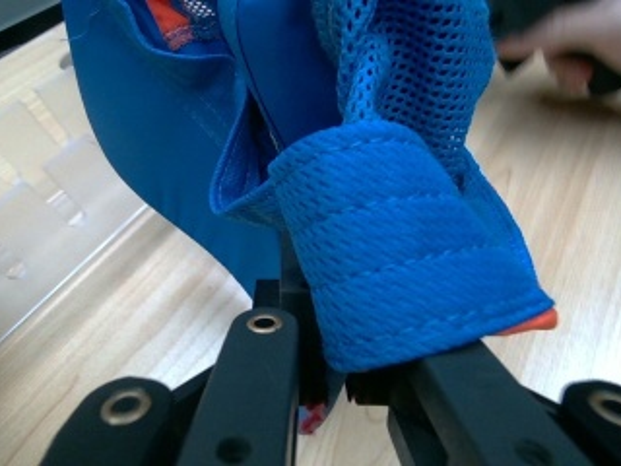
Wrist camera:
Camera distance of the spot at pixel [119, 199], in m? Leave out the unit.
0.240
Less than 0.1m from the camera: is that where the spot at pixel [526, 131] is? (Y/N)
N
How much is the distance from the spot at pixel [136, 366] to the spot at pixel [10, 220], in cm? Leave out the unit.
9.1
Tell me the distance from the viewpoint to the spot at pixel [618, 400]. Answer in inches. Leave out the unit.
2.4
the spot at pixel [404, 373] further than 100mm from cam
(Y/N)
N
